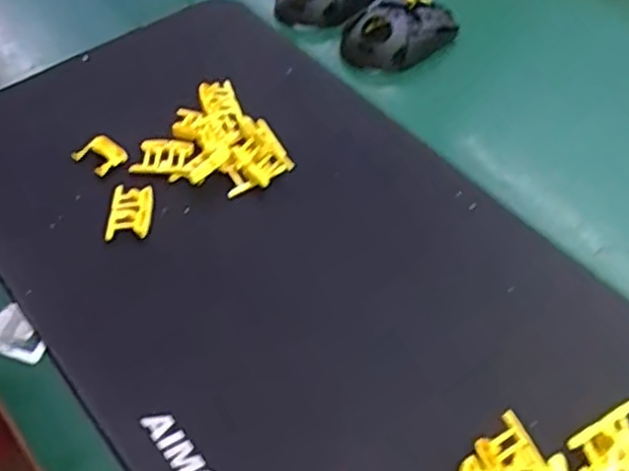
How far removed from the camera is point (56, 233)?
1.484ft

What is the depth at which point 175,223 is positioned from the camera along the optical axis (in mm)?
475

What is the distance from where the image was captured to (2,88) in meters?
0.53

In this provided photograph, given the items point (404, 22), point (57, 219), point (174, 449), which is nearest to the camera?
point (174, 449)

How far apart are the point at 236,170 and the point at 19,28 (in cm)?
45.9

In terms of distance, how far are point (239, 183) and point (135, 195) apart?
73 millimetres

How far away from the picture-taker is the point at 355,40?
0.60 m

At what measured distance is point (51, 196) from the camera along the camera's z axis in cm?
46.3

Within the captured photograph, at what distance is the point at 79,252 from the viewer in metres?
0.45

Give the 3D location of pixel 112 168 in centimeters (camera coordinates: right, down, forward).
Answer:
(-14.4, -4.7, 48.3)

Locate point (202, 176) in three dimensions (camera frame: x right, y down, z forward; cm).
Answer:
(-7.7, -4.1, 47.8)

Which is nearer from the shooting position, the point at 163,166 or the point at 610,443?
the point at 610,443

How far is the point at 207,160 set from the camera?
0.48m

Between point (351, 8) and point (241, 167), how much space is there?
240 mm

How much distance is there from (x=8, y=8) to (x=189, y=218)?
444 mm

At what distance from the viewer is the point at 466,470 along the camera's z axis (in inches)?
14.89

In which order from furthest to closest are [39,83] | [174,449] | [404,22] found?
[404,22], [39,83], [174,449]

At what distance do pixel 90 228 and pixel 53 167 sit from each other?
0.06 meters

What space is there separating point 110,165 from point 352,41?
245 mm

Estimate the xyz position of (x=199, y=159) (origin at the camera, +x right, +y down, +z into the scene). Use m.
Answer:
(-0.080, -0.053, 0.483)

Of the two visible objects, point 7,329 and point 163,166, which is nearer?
point 7,329

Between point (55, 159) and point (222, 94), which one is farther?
point (222, 94)

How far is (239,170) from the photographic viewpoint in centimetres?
48.5
